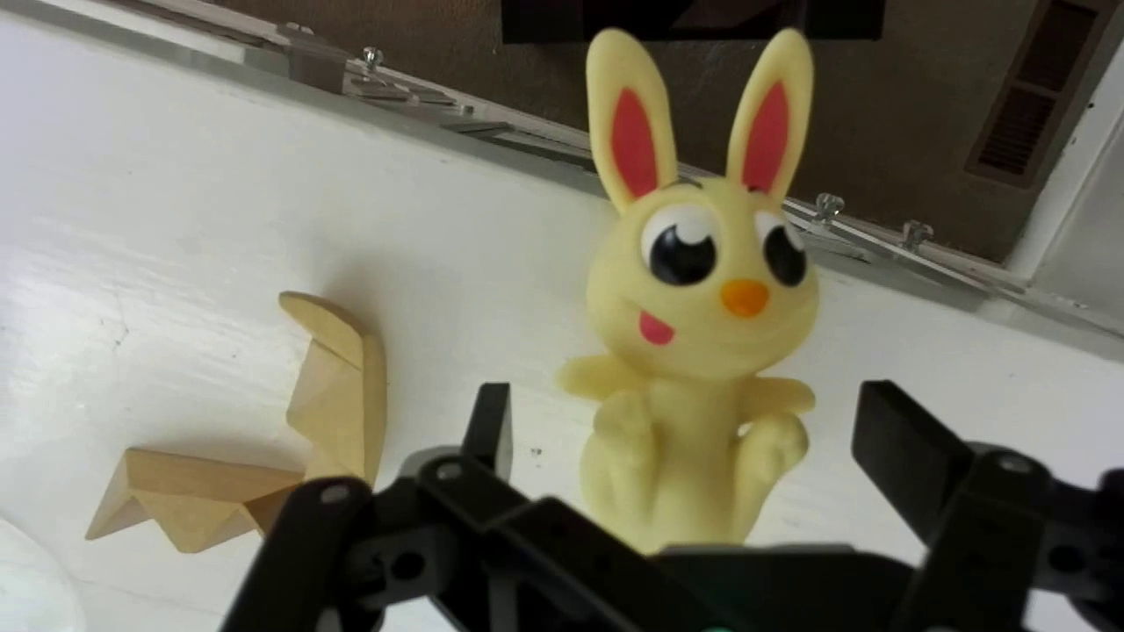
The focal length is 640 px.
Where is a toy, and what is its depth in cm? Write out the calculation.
Location: (702, 308)
Edge pixels: (587, 284), (819, 296)
Apparent span = √((819 − 587)² + (296 − 284)²) = 232 px
True span ≈ 5.4 cm
Depth = focal length × true span / apparent span = 640 × 5.4 / 232 = 14.9 cm
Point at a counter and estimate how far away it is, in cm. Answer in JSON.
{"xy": [175, 219], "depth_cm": 18.6}
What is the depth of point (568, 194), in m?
0.179
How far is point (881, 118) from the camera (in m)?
1.153
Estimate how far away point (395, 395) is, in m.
0.202
